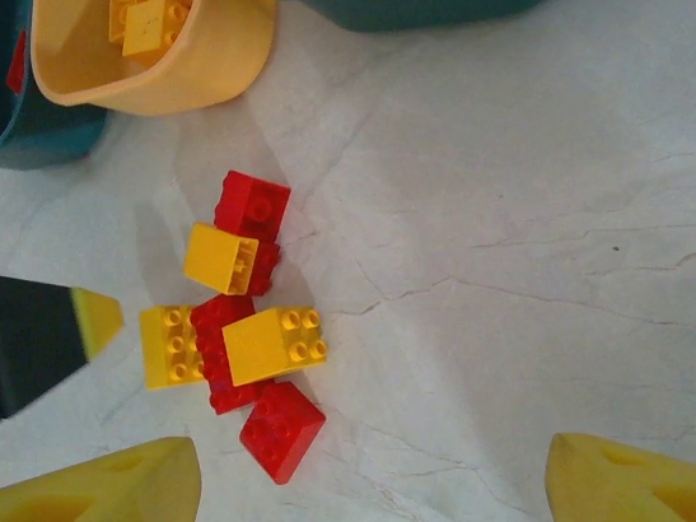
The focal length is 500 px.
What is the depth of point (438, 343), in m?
0.234
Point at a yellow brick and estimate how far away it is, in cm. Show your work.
Location: (220, 259)
Opposite edges: (211, 287), (228, 233)
Apparent span = √((228 − 211)² + (287 − 233)²) = 57 px
Actual span ≈ 3.0 cm
Depth = focal length × actual span ÷ apparent span = 500 × 3.0 ÷ 57 = 26.3 cm
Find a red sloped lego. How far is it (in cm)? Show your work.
Location: (280, 430)
Opposite edges: (260, 463), (302, 393)
Apparent span = √((302 − 260)² + (463 − 393)²) = 82 px
Actual span ≈ 4.1 cm
Depth = focal length × actual span ÷ apparent span = 500 × 4.1 ÷ 82 = 25.0 cm
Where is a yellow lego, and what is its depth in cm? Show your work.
Location: (276, 341)
Opposite edges: (228, 354), (319, 330)
Apparent span = √((319 − 228)² + (354 − 330)²) = 94 px
Actual span ≈ 4.9 cm
Depth = focal length × actual span ÷ apparent span = 500 × 4.9 ÷ 94 = 26.1 cm
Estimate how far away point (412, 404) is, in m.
0.239
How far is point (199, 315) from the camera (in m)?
0.285
